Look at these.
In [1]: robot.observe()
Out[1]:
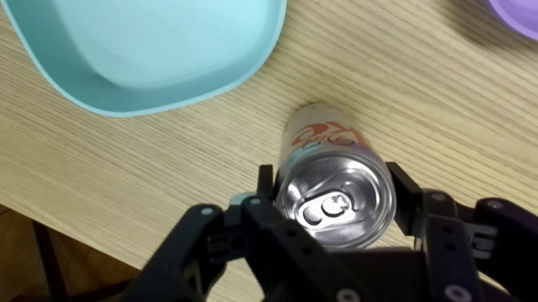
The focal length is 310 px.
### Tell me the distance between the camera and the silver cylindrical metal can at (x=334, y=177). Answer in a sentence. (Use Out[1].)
The silver cylindrical metal can at (x=334, y=177) sits 135 millimetres from the camera.

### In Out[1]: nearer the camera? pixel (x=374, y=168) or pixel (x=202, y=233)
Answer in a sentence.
Of the two, pixel (x=374, y=168) and pixel (x=202, y=233), the one nearest the camera is pixel (x=202, y=233).

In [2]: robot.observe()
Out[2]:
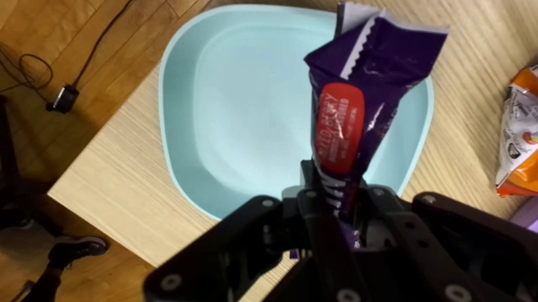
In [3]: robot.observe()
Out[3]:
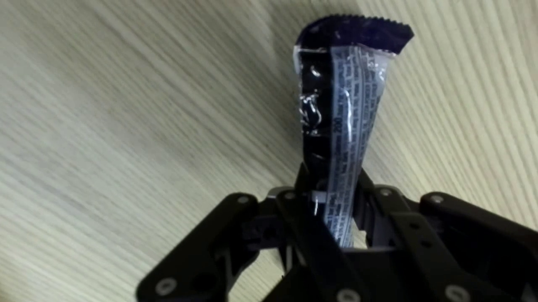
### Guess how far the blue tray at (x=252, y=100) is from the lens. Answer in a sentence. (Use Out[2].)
The distance from the camera to the blue tray at (x=252, y=100) comes out to 242 millimetres.

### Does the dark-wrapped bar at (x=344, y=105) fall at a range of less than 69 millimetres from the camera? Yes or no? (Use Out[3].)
No.

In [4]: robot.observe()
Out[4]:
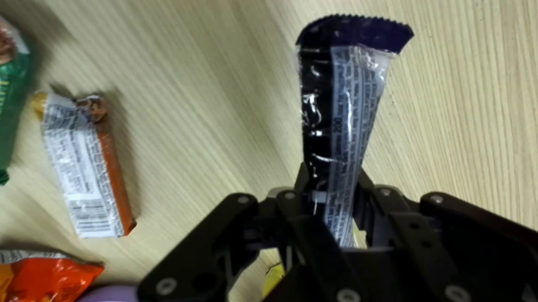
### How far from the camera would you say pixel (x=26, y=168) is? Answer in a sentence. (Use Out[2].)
Looking through the camera, pixel (x=26, y=168) is about 1373 millimetres away.

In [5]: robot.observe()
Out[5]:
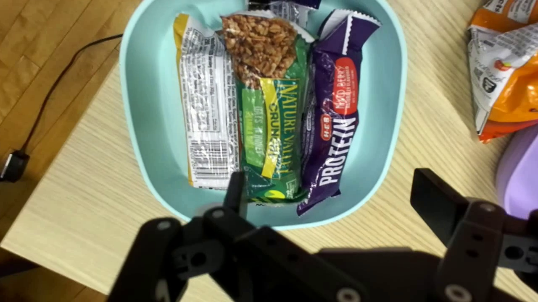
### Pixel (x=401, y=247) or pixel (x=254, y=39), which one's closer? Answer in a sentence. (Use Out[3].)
Between pixel (x=254, y=39) and pixel (x=401, y=247), the one more in the foreground is pixel (x=401, y=247).

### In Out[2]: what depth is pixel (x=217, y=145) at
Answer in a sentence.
Pixel (x=217, y=145) has a depth from the camera of 268 millimetres.

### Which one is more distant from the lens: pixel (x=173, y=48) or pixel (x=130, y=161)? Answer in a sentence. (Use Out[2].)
For pixel (x=173, y=48) versus pixel (x=130, y=161), the deeper object is pixel (x=130, y=161).

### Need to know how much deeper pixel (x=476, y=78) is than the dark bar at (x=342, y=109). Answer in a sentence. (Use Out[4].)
Behind the dark bar at (x=342, y=109), at a greater camera distance, sits pixel (x=476, y=78), by 139 millimetres.

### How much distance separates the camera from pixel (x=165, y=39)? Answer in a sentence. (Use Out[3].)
From the lens, pixel (x=165, y=39) is about 138 millimetres away.

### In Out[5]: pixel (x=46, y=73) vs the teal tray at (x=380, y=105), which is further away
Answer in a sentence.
As for pixel (x=46, y=73) and the teal tray at (x=380, y=105), the farther away is pixel (x=46, y=73).

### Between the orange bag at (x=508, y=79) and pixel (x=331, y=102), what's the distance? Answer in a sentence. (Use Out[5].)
Pixel (x=331, y=102) lies at a distance from the orange bag at (x=508, y=79) of about 115 millimetres.

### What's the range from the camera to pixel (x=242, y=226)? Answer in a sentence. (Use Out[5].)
The depth at pixel (x=242, y=226) is 106 millimetres.

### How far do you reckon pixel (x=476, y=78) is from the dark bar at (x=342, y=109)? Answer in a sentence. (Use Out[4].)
The dark bar at (x=342, y=109) lies at a distance from pixel (x=476, y=78) of about 205 millimetres.

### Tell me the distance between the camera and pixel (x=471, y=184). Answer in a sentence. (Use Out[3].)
Pixel (x=471, y=184) sits 199 millimetres from the camera.

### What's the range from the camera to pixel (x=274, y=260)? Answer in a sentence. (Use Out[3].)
Pixel (x=274, y=260) lies at roughly 198 millimetres from the camera.

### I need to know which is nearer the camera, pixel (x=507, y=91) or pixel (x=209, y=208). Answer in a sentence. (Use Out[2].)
Of the two, pixel (x=507, y=91) and pixel (x=209, y=208), the one nearest the camera is pixel (x=507, y=91).

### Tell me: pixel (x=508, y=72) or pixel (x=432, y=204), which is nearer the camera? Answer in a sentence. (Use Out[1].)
Weighing pixel (x=508, y=72) against pixel (x=432, y=204) for camera distance, the nearer is pixel (x=432, y=204).

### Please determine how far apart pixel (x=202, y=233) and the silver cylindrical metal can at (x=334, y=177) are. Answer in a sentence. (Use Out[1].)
Going straight from pixel (x=202, y=233) to the silver cylindrical metal can at (x=334, y=177) covers 62 millimetres.

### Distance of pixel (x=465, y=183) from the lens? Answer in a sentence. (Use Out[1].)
The z-distance from the camera to pixel (x=465, y=183) is 237 millimetres.

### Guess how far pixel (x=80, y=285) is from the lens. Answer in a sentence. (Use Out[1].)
Pixel (x=80, y=285) lies at roughly 1357 millimetres from the camera.

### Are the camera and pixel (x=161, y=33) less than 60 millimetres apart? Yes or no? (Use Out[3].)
No.

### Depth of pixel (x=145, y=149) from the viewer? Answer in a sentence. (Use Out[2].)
Pixel (x=145, y=149) sits 281 millimetres from the camera.

